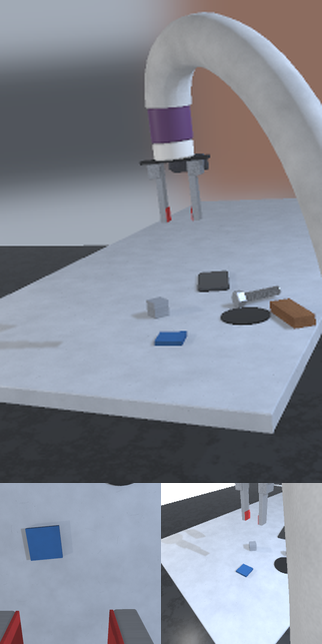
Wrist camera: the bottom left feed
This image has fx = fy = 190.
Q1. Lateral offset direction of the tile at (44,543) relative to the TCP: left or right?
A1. left

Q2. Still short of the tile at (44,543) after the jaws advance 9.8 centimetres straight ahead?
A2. yep

